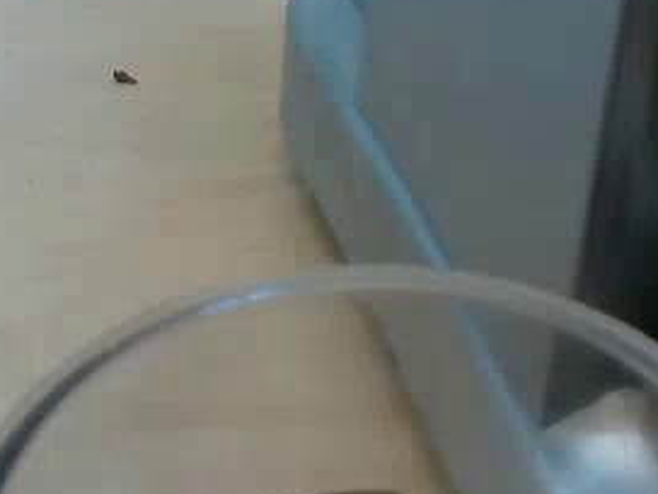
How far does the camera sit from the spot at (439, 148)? 282 millimeters
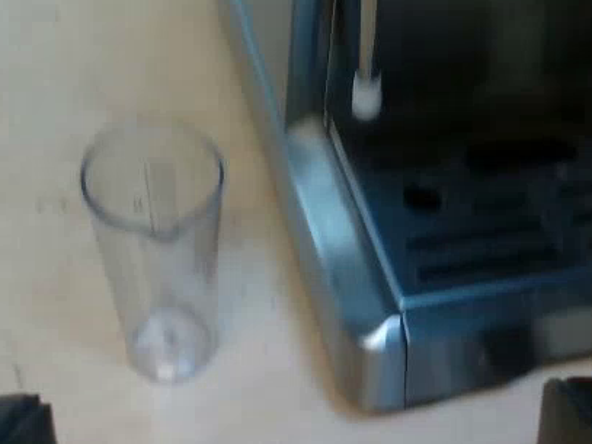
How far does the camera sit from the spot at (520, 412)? 394 millimeters
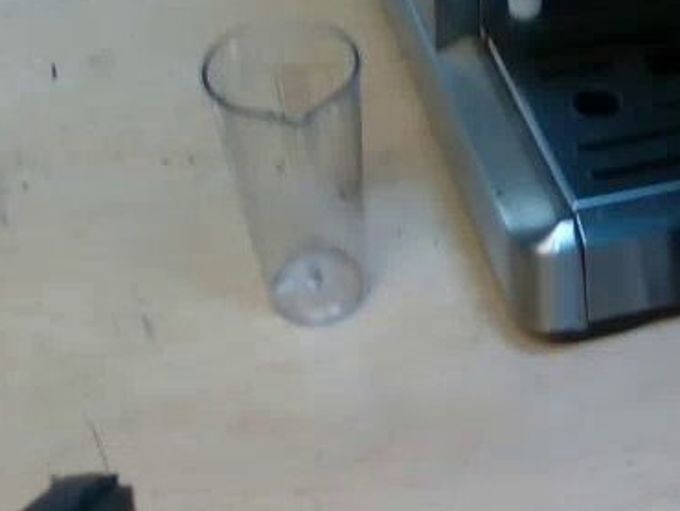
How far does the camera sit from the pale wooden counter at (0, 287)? 464 millimeters
